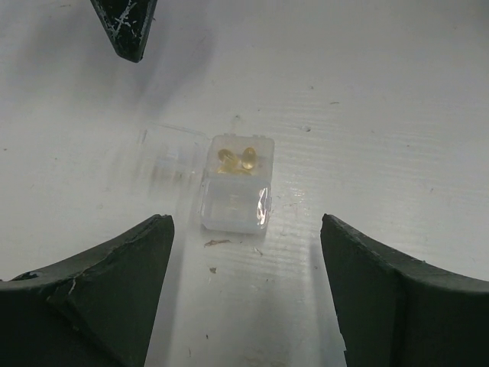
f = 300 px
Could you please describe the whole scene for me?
The view looks down on a pale grey, slightly marked surface with a small see-through box near the middle, its clear flap open to the left and some yellowish bits inside. Two dark gripper fingers reach in from the bottom left and bottom right corners. Another dark, pointed object comes in from the top left, and the lighting is rather dim.
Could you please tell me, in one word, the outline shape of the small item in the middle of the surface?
Rectangular
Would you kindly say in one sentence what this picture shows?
A small clear plastic container with its lid open and a couple of yellowish pieces inside sits on a pale surface, with dark gripper fingers at the bottom of the view.
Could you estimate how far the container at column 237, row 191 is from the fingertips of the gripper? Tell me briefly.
1.8 inches away.
